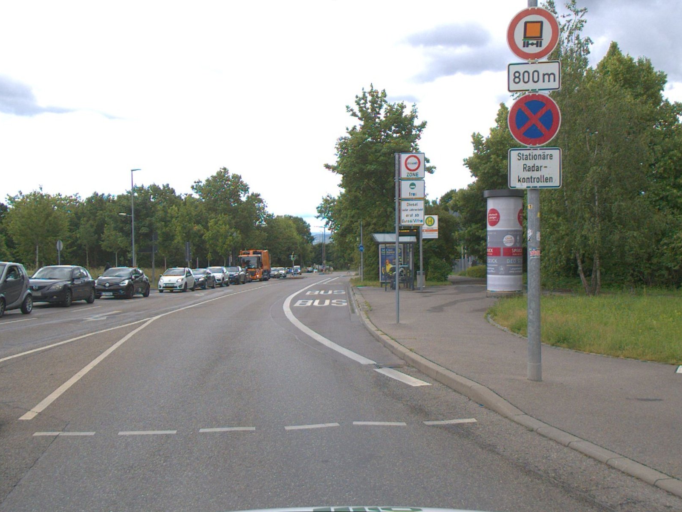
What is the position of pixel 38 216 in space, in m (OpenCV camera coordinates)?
(-21.39, -2.64, 48.30)

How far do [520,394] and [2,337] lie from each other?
462 inches

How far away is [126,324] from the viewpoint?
1730cm

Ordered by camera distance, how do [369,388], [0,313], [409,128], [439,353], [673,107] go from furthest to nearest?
[409,128] > [673,107] > [0,313] > [439,353] > [369,388]

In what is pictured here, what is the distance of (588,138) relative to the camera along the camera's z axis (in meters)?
23.0

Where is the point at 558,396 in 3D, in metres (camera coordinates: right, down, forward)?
(2.37, 1.46, 7.54)

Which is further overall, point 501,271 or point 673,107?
point 673,107

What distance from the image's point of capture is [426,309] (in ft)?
68.3

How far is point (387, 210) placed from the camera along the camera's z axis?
42.5 metres

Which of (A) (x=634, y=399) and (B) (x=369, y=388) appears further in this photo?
(B) (x=369, y=388)

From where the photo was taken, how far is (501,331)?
48.2 feet

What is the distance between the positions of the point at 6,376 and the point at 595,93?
62.9ft

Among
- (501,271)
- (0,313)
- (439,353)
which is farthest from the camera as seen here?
(501,271)

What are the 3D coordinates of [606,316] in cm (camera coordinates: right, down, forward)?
(583, 127, 1520)

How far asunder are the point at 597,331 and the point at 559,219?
11726 millimetres

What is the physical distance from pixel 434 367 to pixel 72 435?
4.81 m

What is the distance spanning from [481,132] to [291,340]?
109 feet

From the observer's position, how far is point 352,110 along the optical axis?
4209 centimetres

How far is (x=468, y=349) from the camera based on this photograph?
11.5 metres

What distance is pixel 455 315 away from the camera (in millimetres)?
18883

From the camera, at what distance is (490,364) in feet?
31.9

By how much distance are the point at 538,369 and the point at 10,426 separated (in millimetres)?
6523

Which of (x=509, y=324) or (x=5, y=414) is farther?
(x=509, y=324)
